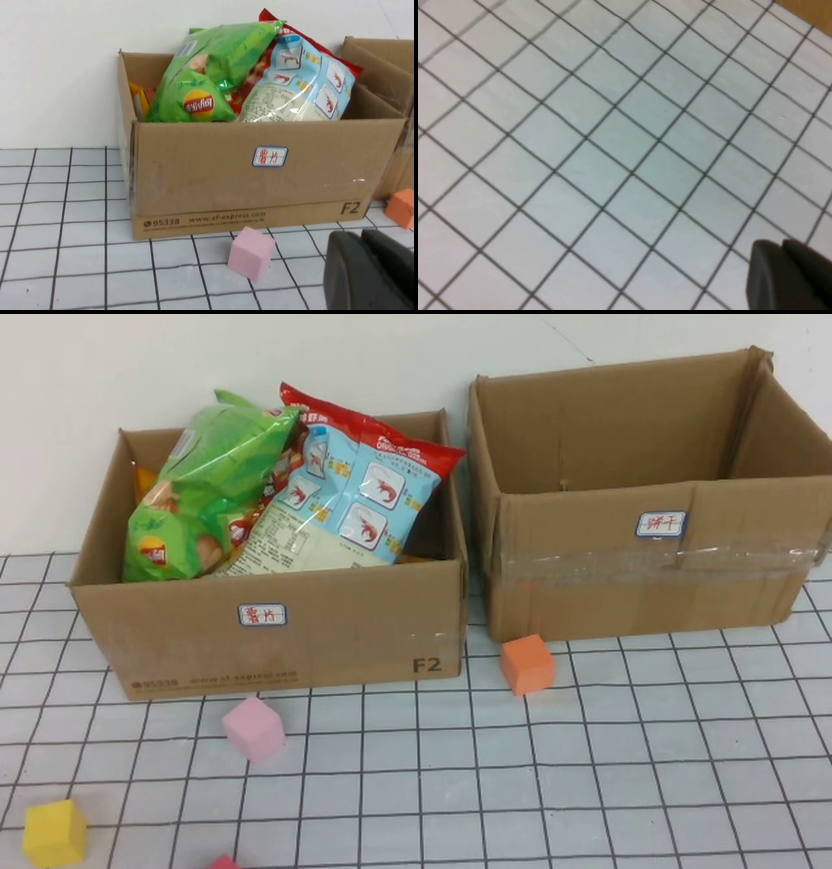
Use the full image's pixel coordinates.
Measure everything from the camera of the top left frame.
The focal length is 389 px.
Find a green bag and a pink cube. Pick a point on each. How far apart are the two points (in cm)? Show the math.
Green bag: pixel (201, 78), depth: about 39.5 cm
Pink cube: pixel (252, 253), depth: about 39.6 cm
Difference in the image plane: about 18.6 cm
Depth difference = 39.6 - 39.5 = 0.1 cm
Total distance = sqrt(difference in the image plane^2 + depth difference^2) = sqrt(18.6^2 + 0.1^2) = 18.6 cm
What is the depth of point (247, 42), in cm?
42.7
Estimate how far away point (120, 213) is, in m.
0.479
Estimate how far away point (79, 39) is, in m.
0.514
